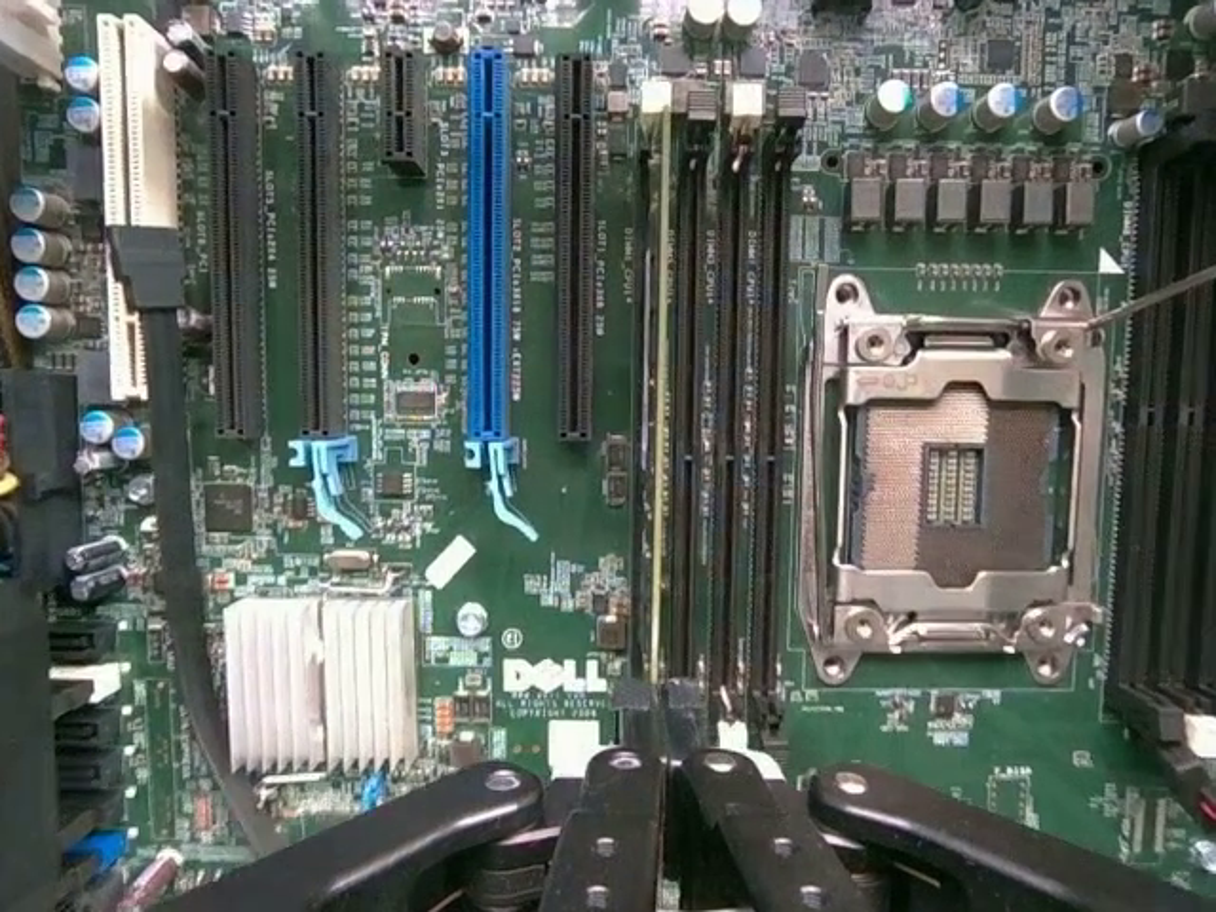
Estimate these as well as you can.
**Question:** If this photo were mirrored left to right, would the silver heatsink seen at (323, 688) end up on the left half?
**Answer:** no

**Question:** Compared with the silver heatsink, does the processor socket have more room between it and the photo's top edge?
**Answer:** no

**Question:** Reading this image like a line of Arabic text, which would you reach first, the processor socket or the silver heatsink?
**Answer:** the processor socket

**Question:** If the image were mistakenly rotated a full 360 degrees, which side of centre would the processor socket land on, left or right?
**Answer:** right

